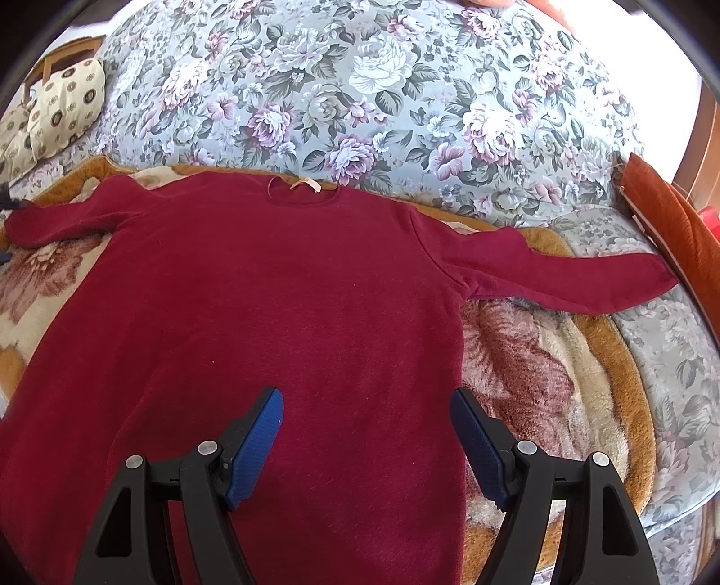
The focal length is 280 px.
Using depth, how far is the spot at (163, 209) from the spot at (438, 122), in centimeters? 42.0
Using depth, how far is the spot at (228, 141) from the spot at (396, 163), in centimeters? 29.1
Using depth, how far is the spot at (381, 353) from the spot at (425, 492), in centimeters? 9.6
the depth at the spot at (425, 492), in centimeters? 13.4
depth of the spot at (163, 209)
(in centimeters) 24.6
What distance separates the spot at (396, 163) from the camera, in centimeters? 38.7
